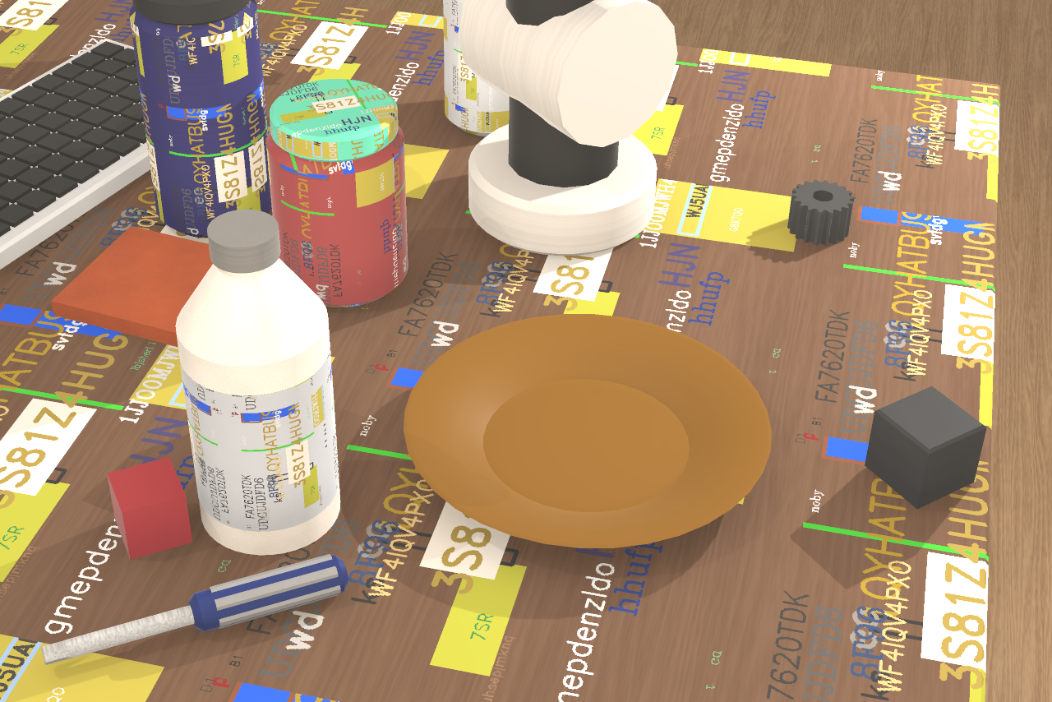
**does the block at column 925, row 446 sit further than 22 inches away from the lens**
Yes

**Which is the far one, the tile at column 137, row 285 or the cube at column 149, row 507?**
The tile

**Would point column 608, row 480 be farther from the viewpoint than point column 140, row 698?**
Yes

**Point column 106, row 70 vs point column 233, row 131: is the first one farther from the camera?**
Yes

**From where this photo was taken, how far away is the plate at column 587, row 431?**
Approx. 33.4 inches

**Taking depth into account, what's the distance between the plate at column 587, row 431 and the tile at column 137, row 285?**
Approx. 10.8 inches

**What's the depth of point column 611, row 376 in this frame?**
Approx. 34.7 inches

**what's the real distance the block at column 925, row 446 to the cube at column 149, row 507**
Approx. 14.3 inches

